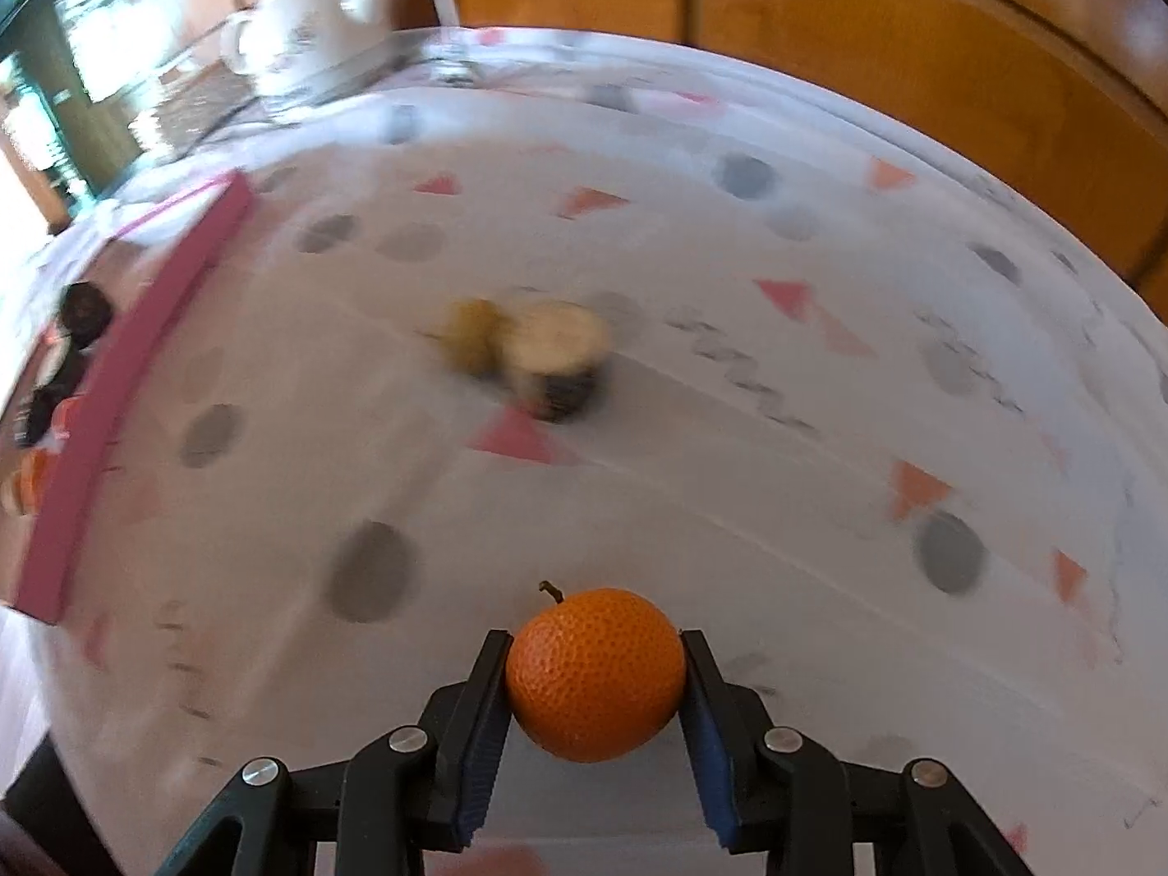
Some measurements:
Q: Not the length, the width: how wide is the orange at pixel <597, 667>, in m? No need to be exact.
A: 0.04m.
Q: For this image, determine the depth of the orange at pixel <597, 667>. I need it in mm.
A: 93mm.
